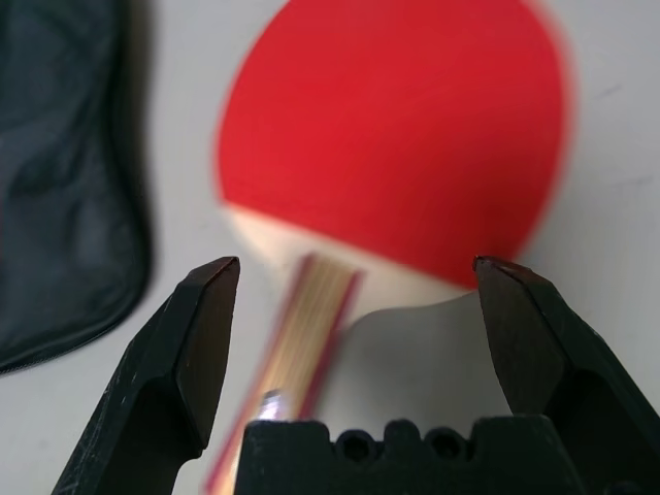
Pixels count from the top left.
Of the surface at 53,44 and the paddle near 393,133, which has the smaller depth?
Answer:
paddle near 393,133
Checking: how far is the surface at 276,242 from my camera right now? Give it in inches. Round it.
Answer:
7
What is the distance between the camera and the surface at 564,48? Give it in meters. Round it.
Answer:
0.17
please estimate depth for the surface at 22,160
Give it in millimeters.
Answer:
188
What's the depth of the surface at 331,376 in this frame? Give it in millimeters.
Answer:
155
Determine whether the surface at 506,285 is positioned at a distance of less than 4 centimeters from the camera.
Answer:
Nope.
